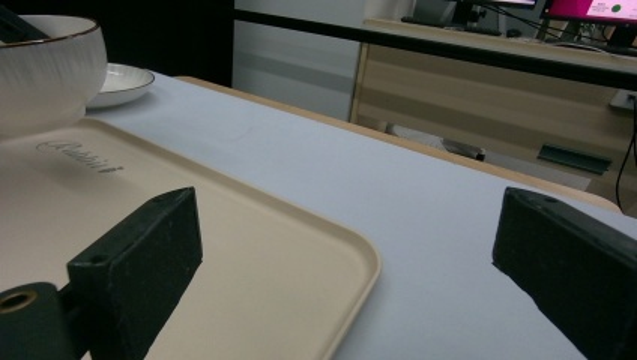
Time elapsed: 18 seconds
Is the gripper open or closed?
The gripper is open, with its two dark jaws wide apart.

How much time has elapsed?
18 seconds

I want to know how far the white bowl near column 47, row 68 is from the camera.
Roughly 19.8 cm

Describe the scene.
Two dark gripper jaws are held over a white table with a beige tray on it. A white bowl with a dark rim is at the left, with a small white dish behind it. In the background are a wooden-looking desk and parts of computer monitors, one showing a pink screen.

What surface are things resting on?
They are on a white tabletop with a light wood-coloured edge.

